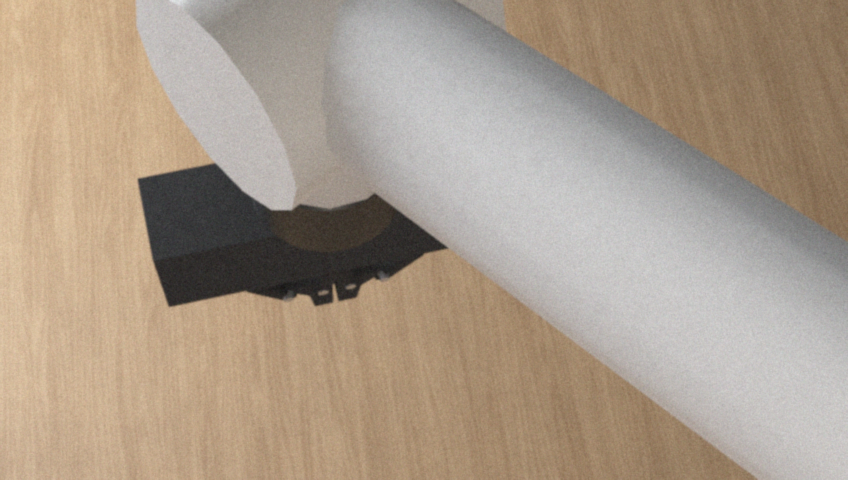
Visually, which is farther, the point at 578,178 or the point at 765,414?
the point at 578,178

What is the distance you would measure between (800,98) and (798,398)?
0.89 meters

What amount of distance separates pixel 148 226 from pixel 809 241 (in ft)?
0.94

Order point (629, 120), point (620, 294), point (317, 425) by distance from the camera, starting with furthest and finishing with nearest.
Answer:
point (317, 425), point (629, 120), point (620, 294)

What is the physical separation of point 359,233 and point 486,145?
0.17 meters

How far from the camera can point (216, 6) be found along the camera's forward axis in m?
0.42

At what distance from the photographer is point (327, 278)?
0.63 m

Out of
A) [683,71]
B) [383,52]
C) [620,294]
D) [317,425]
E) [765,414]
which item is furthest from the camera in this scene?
[683,71]

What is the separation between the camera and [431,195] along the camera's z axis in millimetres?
405

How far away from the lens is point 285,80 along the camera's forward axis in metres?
0.42

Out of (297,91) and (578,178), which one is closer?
(578,178)

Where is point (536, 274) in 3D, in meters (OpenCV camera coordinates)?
(0.029, 0.009, 0.384)

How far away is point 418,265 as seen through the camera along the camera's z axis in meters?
1.11

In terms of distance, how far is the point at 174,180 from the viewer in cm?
57.1

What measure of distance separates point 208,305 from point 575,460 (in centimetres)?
28.7

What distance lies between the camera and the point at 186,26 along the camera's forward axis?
428mm

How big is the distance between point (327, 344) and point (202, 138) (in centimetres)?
60.3

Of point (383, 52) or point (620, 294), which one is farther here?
point (383, 52)

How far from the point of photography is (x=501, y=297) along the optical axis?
1096 millimetres

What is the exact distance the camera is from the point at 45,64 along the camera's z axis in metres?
1.20

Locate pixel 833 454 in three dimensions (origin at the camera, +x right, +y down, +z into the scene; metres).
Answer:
(0.091, 0.047, 0.332)

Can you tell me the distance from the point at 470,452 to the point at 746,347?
70.2cm

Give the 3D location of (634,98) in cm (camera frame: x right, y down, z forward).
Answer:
(16.7, -11.2, 118.9)
